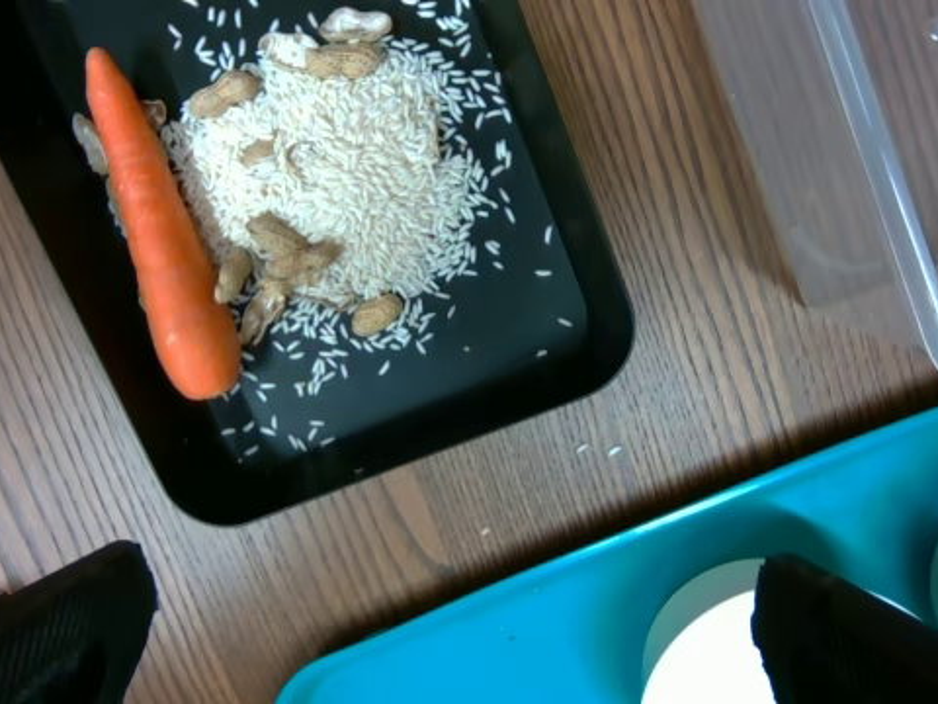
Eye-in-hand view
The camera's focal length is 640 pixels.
> Sweeping right in the camera image, does the gripper travel toward or away from the carrot?
away from
> Poking the carrot so it moves away from the image's vertical centre line: right or left side?
right
